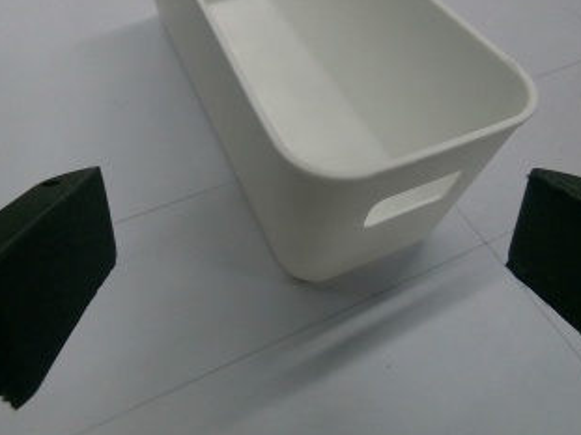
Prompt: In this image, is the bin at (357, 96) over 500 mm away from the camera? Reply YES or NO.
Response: NO

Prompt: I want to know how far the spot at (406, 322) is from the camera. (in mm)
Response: Roughly 192 mm from the viewpoint.

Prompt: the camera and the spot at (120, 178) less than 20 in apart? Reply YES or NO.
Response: YES

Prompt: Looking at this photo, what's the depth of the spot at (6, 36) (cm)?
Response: Around 30.1 cm.

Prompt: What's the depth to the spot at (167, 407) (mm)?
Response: Its depth is about 169 mm.

